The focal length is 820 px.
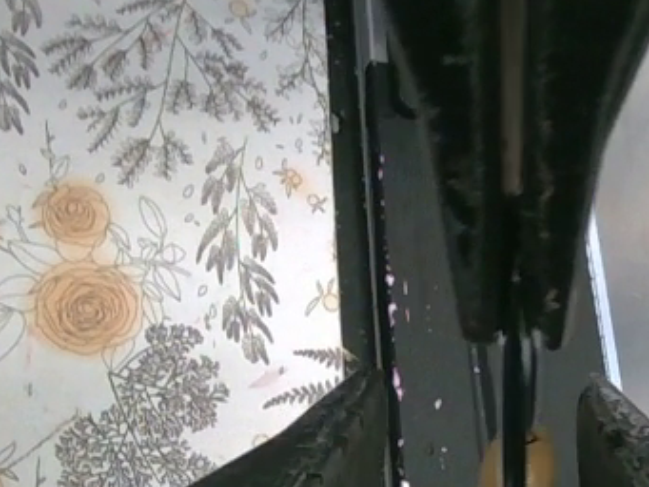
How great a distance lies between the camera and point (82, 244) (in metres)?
0.37

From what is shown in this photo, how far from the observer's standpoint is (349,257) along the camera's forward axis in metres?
0.40

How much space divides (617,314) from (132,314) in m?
0.25

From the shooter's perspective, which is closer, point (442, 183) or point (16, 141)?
point (442, 183)

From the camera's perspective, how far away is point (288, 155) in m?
0.41

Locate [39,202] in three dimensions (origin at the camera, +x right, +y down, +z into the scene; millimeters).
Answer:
(-116, -16, 372)

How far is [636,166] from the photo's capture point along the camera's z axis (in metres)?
0.48

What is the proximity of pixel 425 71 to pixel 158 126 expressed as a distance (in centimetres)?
32.6

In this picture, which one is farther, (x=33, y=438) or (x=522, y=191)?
(x=33, y=438)

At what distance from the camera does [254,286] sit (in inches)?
15.07

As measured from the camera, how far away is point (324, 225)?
40.4cm

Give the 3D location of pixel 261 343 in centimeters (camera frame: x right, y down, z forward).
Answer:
(-2.6, 4.5, 37.4)

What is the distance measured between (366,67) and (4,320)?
21.5cm

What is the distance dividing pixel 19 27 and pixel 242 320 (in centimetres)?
16.4

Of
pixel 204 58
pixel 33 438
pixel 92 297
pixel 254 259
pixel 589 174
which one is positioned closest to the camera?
pixel 589 174

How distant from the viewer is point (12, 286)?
0.36m

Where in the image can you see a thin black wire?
[514, 415]

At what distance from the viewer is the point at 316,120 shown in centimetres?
42.6
